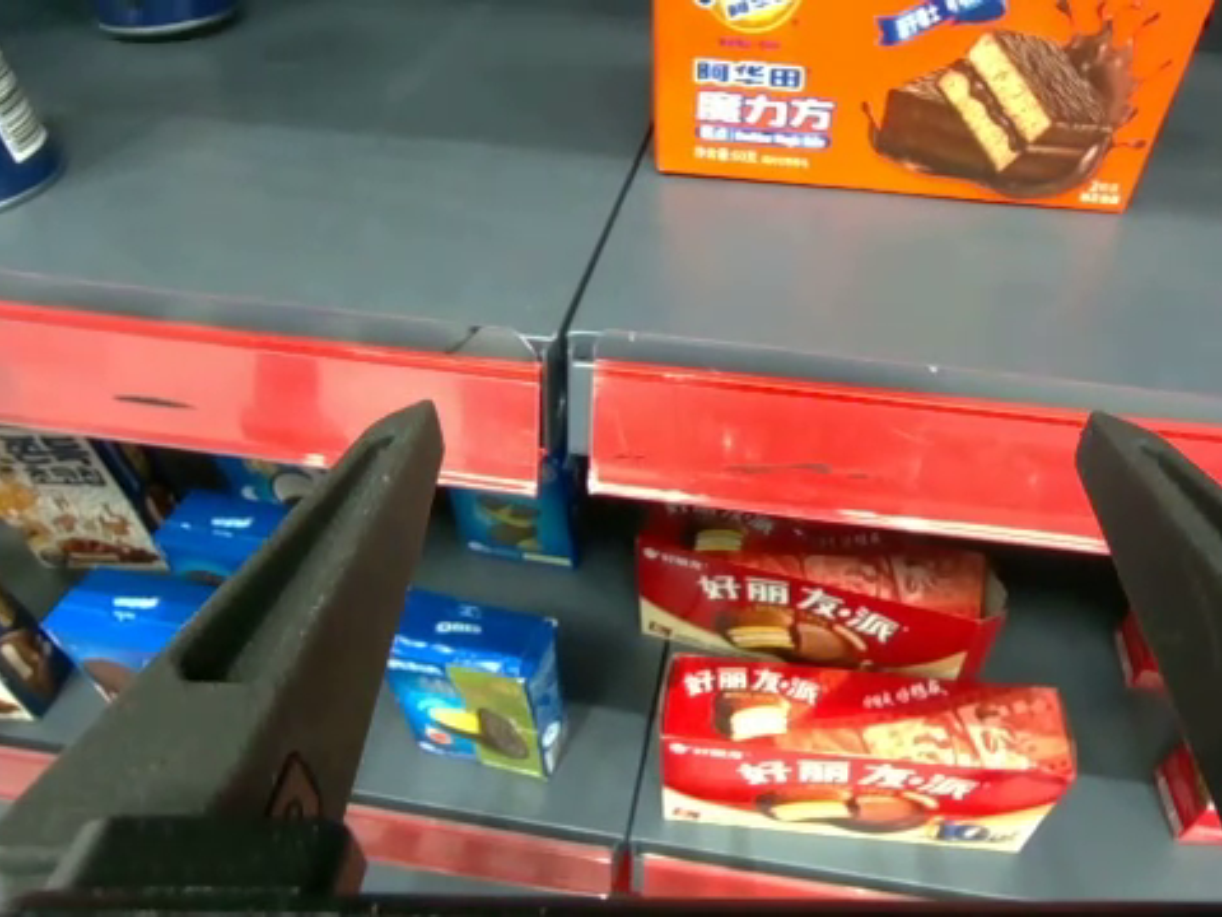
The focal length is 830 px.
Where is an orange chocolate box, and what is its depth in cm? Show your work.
Pixel: (808, 594)
Opposite edges: (641, 571), (1002, 617)
Apparent span = √((1002 − 641)² + (617 − 571)²) = 364 px
Actual span ≈ 22.3 cm
Distance = focal length × actual span ÷ apparent span = 830 × 22.3 ÷ 364 = 50.8 cm
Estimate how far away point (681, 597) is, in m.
0.542
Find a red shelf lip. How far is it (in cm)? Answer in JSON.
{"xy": [169, 383], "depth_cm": 23.3}
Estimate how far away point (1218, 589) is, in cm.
8.7
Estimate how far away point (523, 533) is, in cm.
60.8
